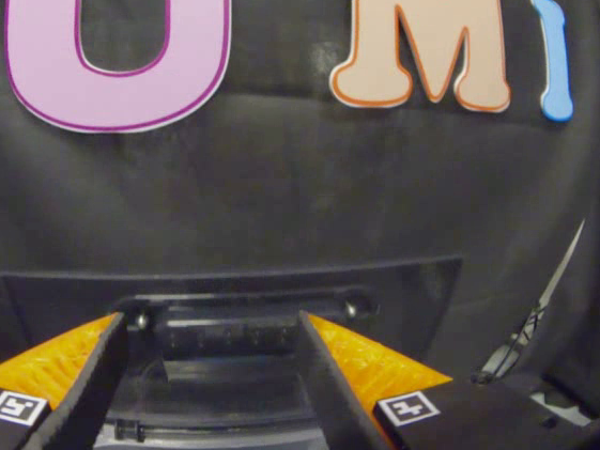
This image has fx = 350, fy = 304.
Along the viewing direction, how far away is the spot at pixel column 479, row 88? I need it in cm. Digits only.
Answer: 39.6
For the spot at pixel column 509, row 163 and the spot at pixel column 309, row 52, whose distance to the camera is larger?
Answer: spot at pixel column 509, row 163
Do you think the spot at pixel column 460, row 187 or the black cloth wall near column 235, row 191 is closer to the camera? Not visible? Then just say 'skip'.
Answer: black cloth wall near column 235, row 191
